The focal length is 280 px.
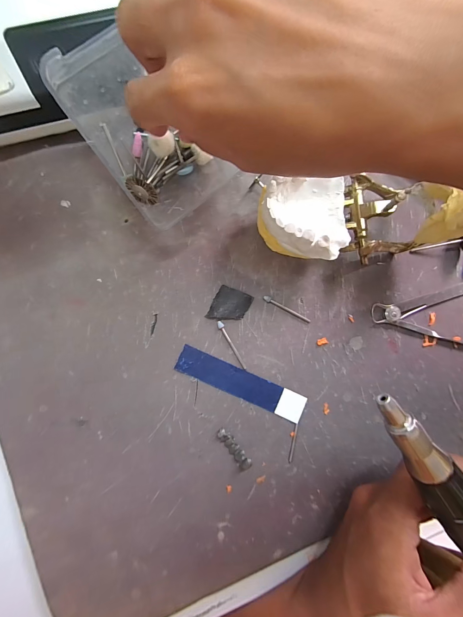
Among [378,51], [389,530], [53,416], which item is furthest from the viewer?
[53,416]

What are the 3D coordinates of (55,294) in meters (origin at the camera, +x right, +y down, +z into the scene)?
(-0.135, -0.011, 0.212)

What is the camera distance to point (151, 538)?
7.75 inches

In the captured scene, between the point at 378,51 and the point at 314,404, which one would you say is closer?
the point at 378,51

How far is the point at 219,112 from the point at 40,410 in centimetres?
22.1

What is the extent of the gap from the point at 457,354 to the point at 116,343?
0.909 ft

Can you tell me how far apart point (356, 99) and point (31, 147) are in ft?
0.786

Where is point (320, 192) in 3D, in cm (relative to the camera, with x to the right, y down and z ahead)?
(6.6, -8.7, 20.6)

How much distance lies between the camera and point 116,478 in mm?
200

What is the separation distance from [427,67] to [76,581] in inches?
13.13

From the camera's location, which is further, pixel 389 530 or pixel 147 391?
pixel 147 391

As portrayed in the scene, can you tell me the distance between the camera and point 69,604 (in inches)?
7.36

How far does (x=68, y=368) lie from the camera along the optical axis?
0.206 meters

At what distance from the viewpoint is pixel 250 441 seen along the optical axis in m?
0.210

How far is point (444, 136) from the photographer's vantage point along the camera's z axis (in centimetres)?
10.0

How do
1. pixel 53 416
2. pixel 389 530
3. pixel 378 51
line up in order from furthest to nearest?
pixel 53 416, pixel 389 530, pixel 378 51

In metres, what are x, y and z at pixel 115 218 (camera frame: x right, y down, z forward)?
(-0.092, -0.072, 0.221)

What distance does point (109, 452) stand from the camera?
0.201 metres

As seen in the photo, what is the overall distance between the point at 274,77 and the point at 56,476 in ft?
0.864

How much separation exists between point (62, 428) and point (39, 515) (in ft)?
0.188

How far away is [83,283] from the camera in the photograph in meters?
0.214

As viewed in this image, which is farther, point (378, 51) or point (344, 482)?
point (344, 482)

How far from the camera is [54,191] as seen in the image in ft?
0.706
